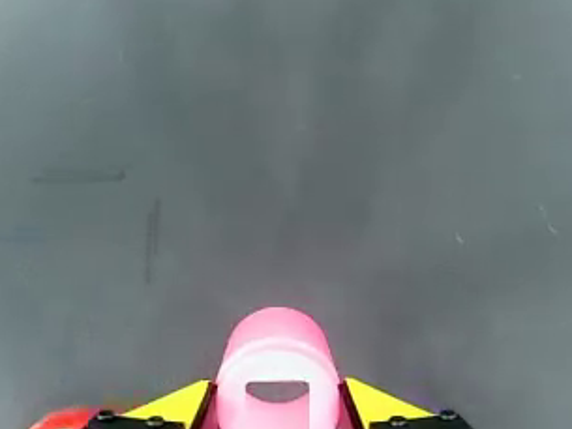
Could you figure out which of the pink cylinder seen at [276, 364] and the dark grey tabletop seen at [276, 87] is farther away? The dark grey tabletop, I'd say.
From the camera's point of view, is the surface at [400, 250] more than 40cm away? No
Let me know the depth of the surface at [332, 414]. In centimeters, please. The camera is 10.4cm from the surface at [332, 414].
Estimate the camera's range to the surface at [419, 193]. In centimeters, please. I'd estimate 19.6cm.
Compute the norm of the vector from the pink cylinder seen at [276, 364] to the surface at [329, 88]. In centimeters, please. My estimate is 14.5cm.
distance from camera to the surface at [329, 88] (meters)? Depth: 0.200m.
